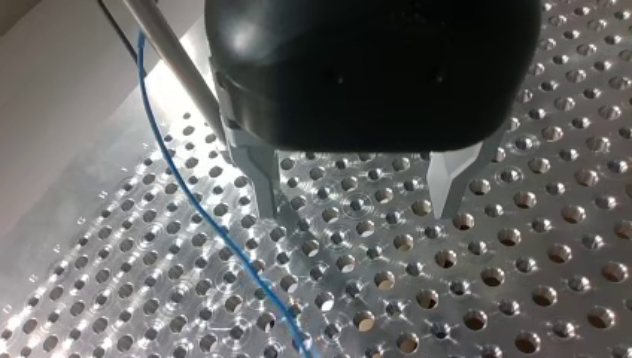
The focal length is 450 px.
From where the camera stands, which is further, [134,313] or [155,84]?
[155,84]

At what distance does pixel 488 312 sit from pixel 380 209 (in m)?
0.067

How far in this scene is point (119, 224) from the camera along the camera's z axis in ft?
0.861

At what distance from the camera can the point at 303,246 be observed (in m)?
0.222

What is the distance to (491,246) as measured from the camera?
0.643 ft

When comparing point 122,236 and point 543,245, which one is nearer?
point 543,245

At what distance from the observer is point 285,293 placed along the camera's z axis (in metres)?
0.211

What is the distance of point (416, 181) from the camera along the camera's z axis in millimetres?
224

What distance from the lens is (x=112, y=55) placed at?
168.0cm

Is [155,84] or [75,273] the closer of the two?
[75,273]

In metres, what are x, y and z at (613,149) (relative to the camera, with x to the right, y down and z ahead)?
(0.132, -0.019, 0.205)

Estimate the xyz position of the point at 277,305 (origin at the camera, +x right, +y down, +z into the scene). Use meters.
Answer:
(-0.020, 0.051, 0.208)

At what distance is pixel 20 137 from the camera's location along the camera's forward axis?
156.3cm

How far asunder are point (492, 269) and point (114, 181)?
0.740 ft

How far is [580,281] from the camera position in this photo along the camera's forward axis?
0.590 feet

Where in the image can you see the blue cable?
(230, 243)

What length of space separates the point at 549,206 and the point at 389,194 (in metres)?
0.071

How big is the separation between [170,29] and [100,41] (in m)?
1.821
